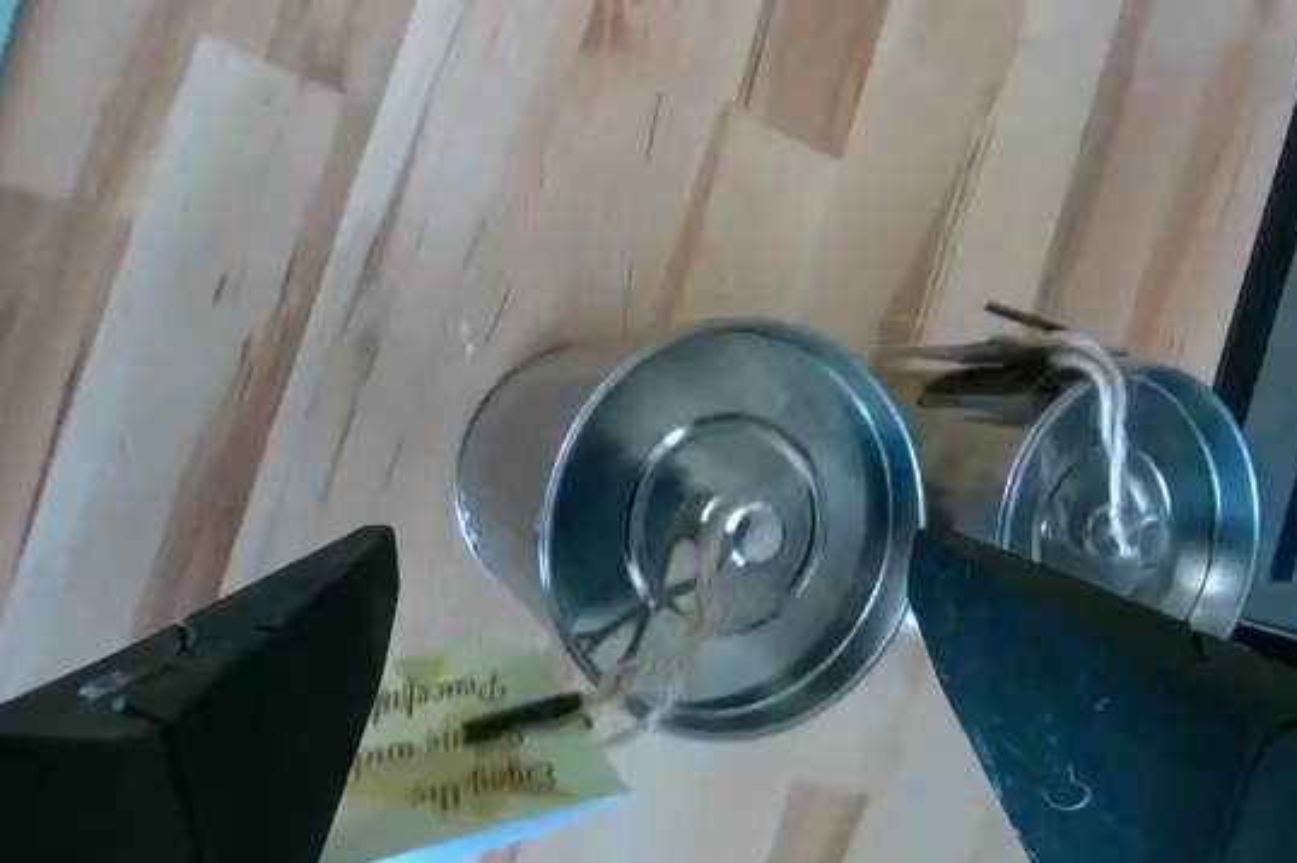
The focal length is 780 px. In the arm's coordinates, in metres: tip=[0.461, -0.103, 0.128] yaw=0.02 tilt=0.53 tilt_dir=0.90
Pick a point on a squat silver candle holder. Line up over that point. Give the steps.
Squat silver candle holder: at (695, 548)
Going straight down, the gripper lands at: (591, 559)
Error right in the image ≈ 0.020 m
Error up in the image ≈ 0.001 m
Image right, in the arm's axes = (cos(yaw), sin(yaw)) = (cos(0.02), sin(0.02)) = (1.000, 0.020)
Image up, in the arm's axes = (-sin(yaw), cos(yaw)) = (-0.020, 1.000)
Move = error right * image right + error up * image up = 0.020 * (1.000, 0.020) + 0.001 * (-0.020, 1.000) = (0.020, 0.001) m
Goal = tip + move = (0.461, -0.103) + (0.020, 0.001) = (0.481, -0.102) m
Distance to move = sqrt(0.020^2 + 0.001^2) = 0.02002 m
Lined up already (within 0.02 m)? 0.02002 >= 0.02, so no
